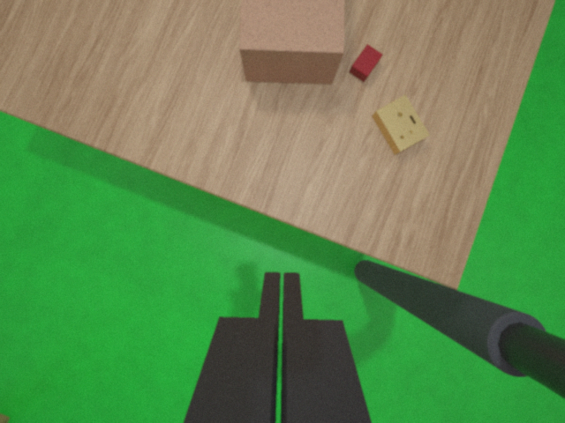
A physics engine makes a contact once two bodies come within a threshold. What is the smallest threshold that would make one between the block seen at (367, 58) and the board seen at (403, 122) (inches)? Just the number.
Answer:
2
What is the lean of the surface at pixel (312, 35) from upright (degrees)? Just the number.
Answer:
90
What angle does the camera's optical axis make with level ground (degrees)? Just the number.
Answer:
86
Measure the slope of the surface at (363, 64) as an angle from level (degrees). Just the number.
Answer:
0
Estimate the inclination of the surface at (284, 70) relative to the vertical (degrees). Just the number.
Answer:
0
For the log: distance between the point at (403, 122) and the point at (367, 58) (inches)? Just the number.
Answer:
4
